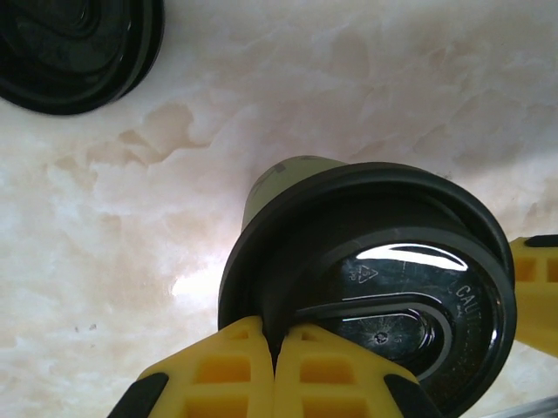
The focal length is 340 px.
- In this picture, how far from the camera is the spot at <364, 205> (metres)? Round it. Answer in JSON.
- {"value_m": 0.08}
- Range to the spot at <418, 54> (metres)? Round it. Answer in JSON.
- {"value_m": 0.18}
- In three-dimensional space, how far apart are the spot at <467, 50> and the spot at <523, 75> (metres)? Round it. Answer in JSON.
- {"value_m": 0.04}
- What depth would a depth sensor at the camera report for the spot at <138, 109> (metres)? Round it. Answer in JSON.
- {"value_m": 0.17}
